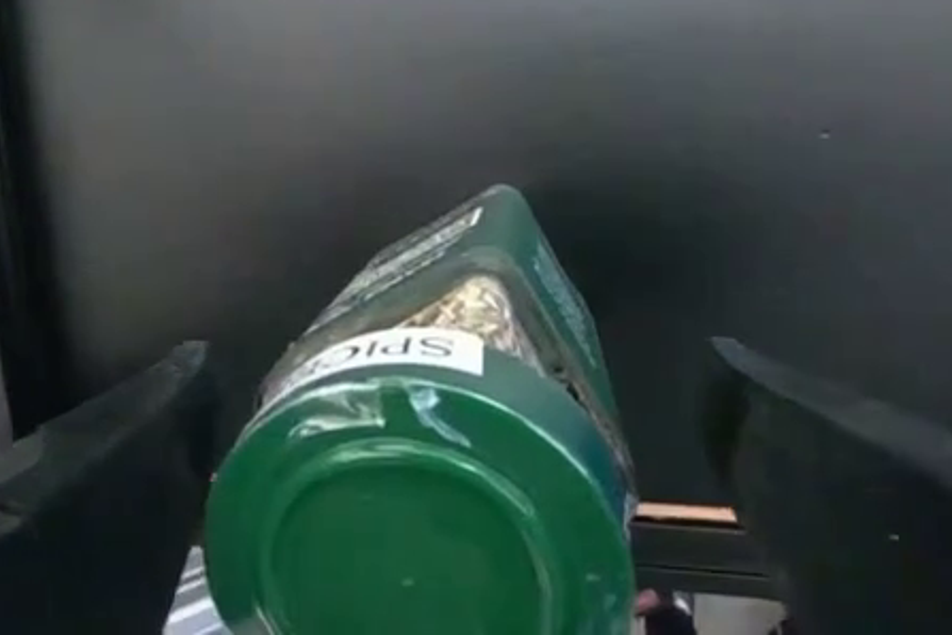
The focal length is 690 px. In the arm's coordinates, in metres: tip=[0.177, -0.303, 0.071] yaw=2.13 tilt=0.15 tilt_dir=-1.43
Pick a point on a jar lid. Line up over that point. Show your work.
Jar lid: pixel (418, 503)
Going straight down, the gripper lands at: (457, 380)
Offset right in the image ≈ -0.002 m
Offset up in the image ≈ 0.007 m (as if seen from straight overhead; perspective puts the point's pixel below the landing spot)
Image right, in the arm's axes = (cos(yaw), sin(yaw)) = (cos(2.13), sin(2.13)) = (-0.531, 0.848)
Image up, in the arm's axes = (-sin(yaw), cos(yaw)) = (-0.848, -0.531)
Move = offset right × image right + offset up × image up = -0.002 × (-0.531, 0.848) + 0.007 × (-0.848, -0.531) = (-0.005, -0.005) m
Goal = tip + move = (0.177, -0.303) + (-0.005, -0.005) = (0.172, -0.308) m
Distance to move = √((-0.005)² + (-0.005)²) = 0.007 m
Lined up before moving (within 0.02 m)? 0.007 < 0.02, so yes
